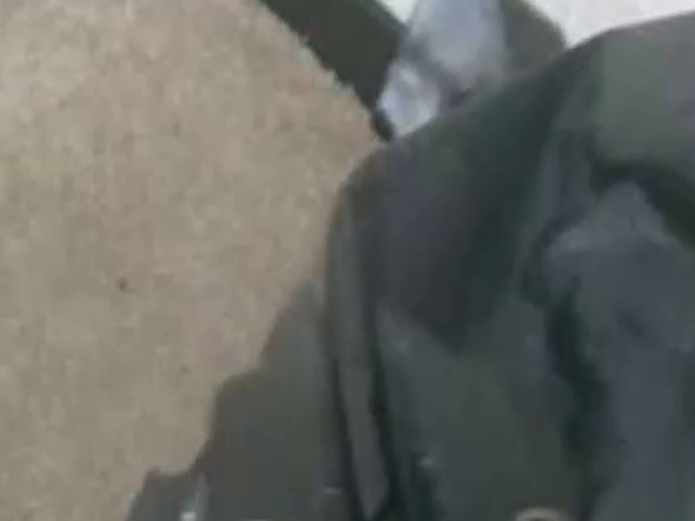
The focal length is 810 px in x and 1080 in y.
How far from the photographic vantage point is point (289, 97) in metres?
0.54

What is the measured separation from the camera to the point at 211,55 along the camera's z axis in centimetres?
53.4

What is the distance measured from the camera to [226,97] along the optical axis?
1.723 ft

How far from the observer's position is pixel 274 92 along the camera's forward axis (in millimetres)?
539
